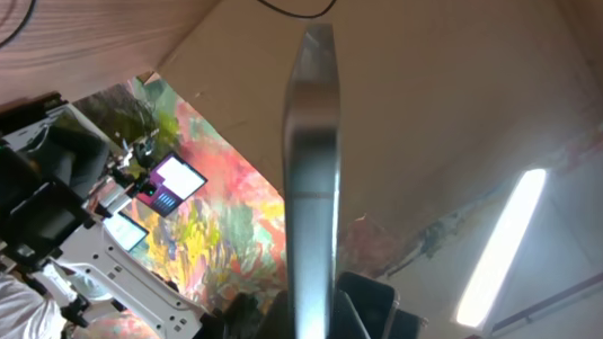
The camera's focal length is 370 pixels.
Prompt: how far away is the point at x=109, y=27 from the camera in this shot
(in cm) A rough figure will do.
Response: ~49 cm.

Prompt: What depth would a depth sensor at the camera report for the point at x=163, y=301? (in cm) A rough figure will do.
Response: ~46 cm.

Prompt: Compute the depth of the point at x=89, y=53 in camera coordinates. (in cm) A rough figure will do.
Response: ~51 cm.

